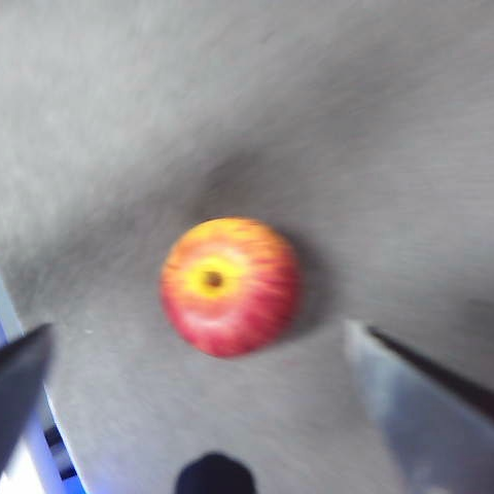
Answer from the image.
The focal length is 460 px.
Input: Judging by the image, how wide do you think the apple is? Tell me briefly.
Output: The apple: about 75 mm.
